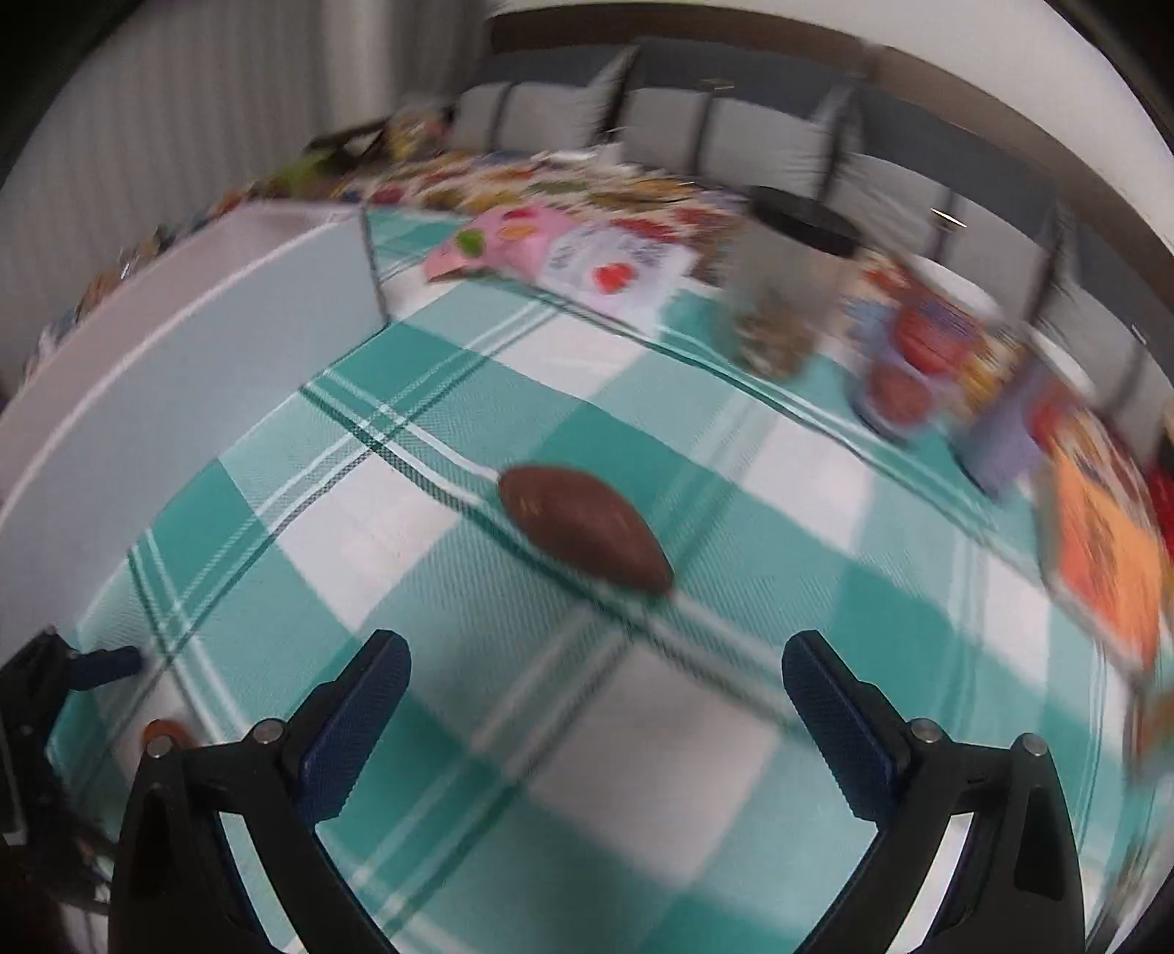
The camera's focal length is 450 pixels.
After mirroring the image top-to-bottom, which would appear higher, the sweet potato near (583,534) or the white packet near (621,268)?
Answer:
the sweet potato
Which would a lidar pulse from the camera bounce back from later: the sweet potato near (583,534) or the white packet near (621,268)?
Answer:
the white packet
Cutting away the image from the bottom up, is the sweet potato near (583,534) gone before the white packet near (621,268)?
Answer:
yes
